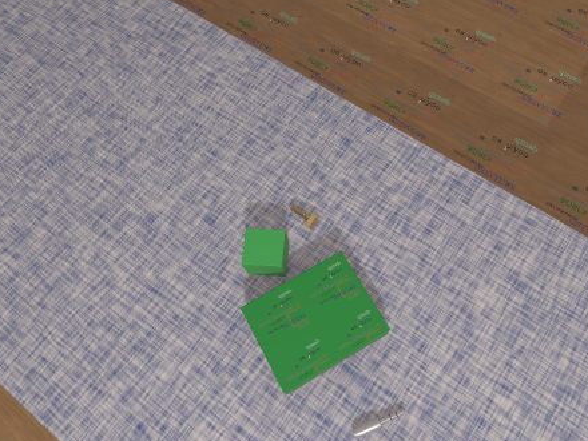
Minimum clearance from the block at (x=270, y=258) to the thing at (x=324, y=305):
1.6cm
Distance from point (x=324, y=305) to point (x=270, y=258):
8.1cm
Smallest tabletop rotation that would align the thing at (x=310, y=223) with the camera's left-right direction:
39°
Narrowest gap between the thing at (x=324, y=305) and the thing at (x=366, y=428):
6.6cm
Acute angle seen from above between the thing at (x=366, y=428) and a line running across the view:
21°
